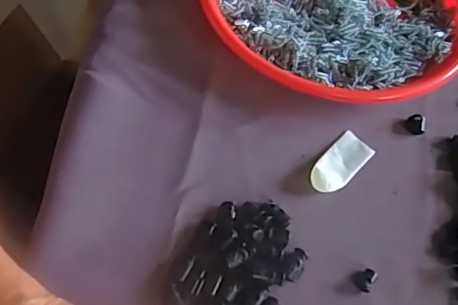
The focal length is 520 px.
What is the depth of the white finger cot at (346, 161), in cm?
37.8
